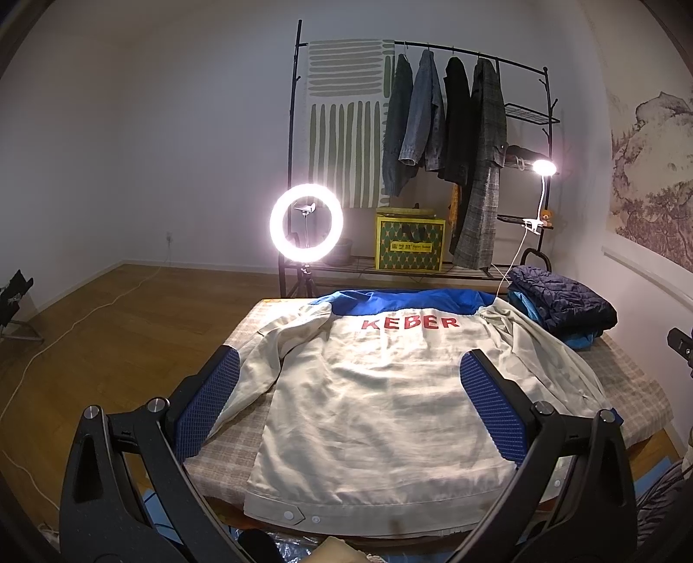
> In terms of depth, which comes first from the camera: the spot at (435, 455) or the spot at (312, 300)?
spot at (435, 455)
> In terms of depth, which comes first from the camera: the spot at (330, 162) or the spot at (410, 395)?
spot at (410, 395)
> In terms of depth, which comes first from the camera: the spot at (377, 369) or the spot at (277, 475)?
spot at (277, 475)
> What is the depth value of the spot at (482, 312)? (in metres) No need to be exact. Just the number.
0.69
> Please compute the straight-line distance between the spot at (435, 455) and the spot at (482, 312). (in metres) No need to be exact. Just the number.
0.49
> Work out how far the spot at (410, 395) is from the spot at (330, 162). (in metres) No need to be exact. Just the number.
1.10
